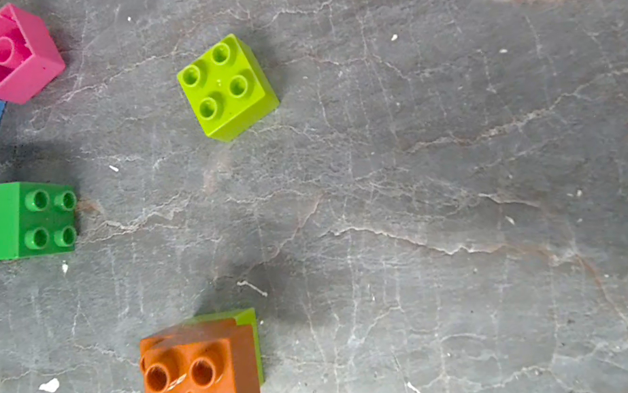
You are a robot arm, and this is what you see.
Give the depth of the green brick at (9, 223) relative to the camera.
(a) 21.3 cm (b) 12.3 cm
(a) 21.3 cm
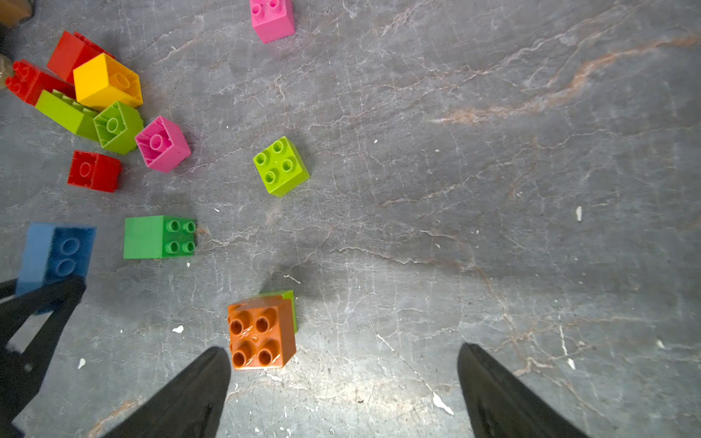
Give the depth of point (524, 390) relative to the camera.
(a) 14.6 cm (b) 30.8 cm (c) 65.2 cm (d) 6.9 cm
(d) 6.9 cm
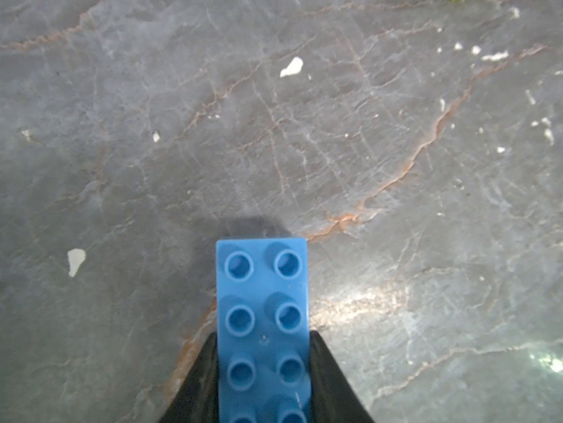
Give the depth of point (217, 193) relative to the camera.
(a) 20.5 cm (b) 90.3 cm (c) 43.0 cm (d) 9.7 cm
(d) 9.7 cm
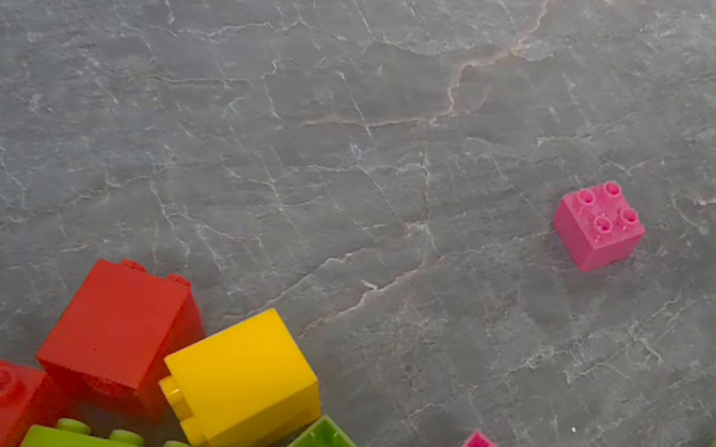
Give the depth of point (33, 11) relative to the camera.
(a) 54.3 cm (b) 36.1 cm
(b) 36.1 cm
